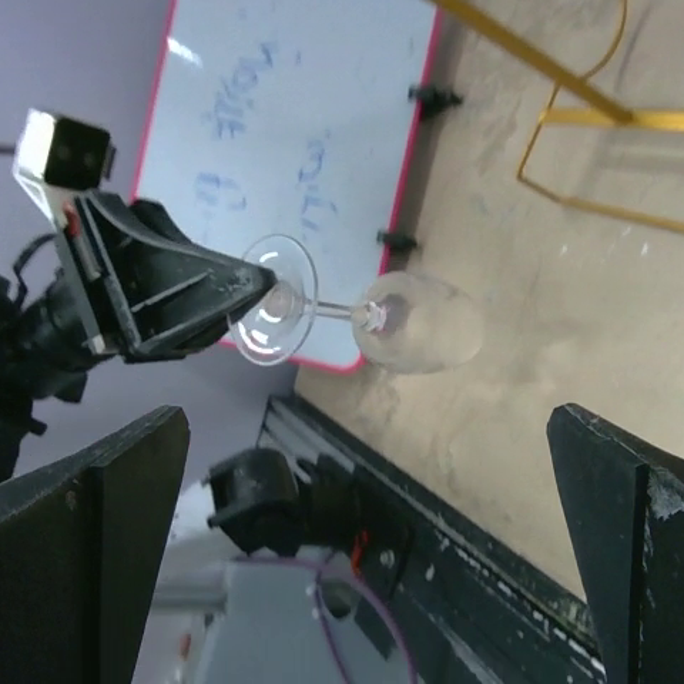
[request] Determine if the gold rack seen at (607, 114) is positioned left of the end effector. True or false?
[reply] false
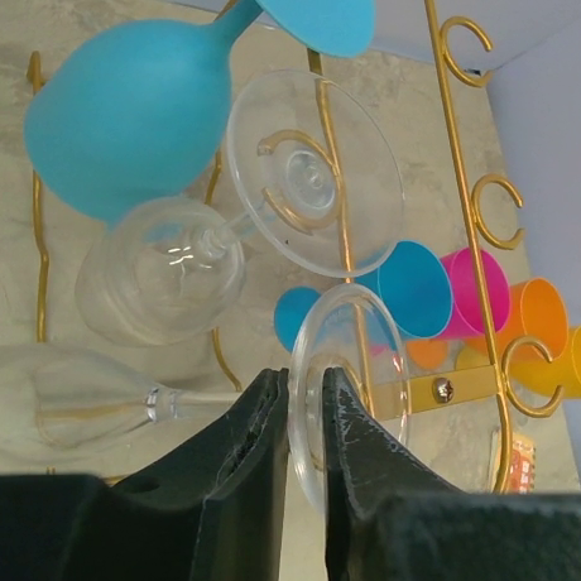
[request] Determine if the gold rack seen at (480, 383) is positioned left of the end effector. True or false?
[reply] false
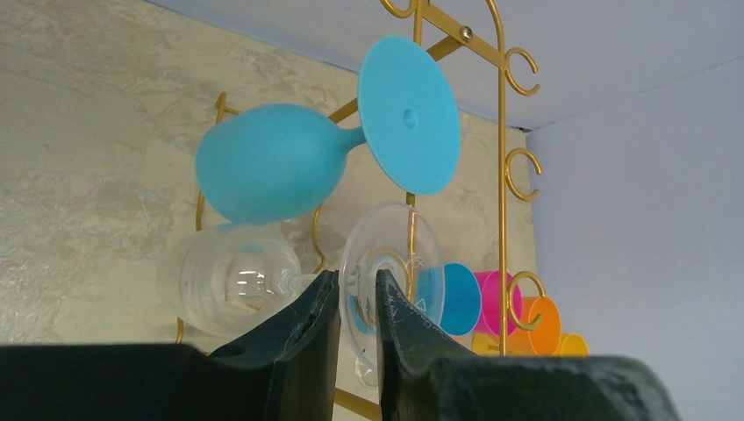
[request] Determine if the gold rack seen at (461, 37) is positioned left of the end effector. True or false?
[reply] false
